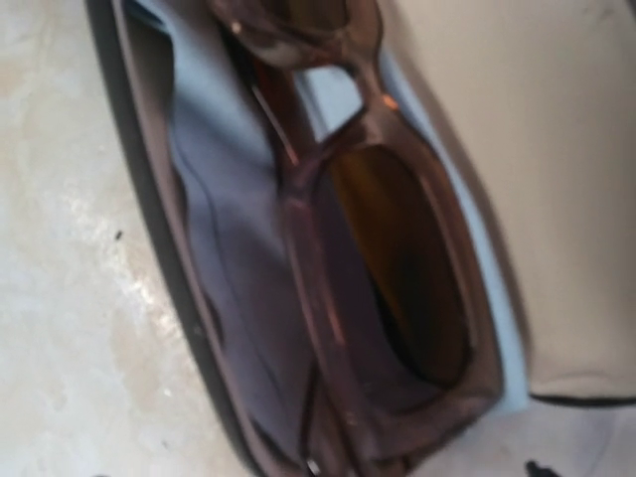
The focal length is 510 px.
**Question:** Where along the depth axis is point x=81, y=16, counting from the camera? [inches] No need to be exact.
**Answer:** 5

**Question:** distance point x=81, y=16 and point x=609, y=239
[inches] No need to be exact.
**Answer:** 6

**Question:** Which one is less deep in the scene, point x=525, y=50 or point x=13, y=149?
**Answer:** point x=525, y=50

